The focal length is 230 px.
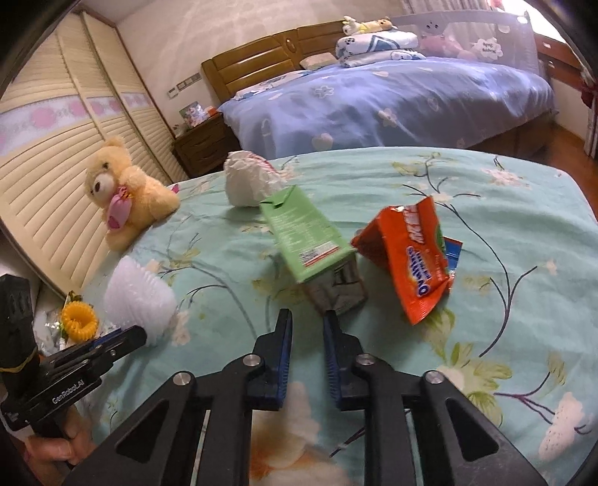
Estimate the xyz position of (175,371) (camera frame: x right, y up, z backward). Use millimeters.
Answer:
(-98, -87, -141)

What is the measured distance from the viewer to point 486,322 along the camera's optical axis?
0.302ft

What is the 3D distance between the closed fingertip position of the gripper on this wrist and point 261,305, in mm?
41

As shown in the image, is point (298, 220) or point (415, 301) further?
point (298, 220)

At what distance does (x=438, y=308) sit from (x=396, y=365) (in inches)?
1.57

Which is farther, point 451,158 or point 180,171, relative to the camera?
point 180,171

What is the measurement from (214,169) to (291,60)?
130.1 cm

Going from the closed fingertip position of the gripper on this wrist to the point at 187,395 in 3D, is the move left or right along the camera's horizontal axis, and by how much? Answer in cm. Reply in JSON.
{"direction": "left", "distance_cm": 3.8}

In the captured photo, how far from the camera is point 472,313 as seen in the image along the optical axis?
0.325 ft

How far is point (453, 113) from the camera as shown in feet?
1.218

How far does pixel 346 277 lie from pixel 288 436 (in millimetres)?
88

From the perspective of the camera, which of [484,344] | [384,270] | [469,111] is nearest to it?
[484,344]

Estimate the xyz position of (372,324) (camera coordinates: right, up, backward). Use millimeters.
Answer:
(38, -37, -120)

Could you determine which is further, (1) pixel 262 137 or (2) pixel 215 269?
(1) pixel 262 137

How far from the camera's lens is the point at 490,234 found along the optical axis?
12.2 cm

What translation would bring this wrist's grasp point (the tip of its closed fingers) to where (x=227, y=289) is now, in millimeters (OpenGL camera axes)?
(-62, 10, -48)

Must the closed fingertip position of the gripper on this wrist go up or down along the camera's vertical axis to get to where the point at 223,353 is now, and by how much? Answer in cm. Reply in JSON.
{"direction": "down", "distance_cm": 2.8}

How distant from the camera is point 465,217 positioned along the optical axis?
0.458 ft

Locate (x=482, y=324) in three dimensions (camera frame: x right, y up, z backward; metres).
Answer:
(0.096, -0.036, -0.093)

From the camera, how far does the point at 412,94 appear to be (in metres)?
0.345

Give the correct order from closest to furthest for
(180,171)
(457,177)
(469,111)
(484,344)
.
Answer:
1. (484,344)
2. (457,177)
3. (469,111)
4. (180,171)

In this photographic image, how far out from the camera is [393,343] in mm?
109

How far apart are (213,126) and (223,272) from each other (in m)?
1.924

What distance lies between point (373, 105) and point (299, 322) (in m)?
0.397

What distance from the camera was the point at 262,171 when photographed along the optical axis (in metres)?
0.213

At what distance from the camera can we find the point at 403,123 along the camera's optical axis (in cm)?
35.8

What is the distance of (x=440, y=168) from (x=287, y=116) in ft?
0.954
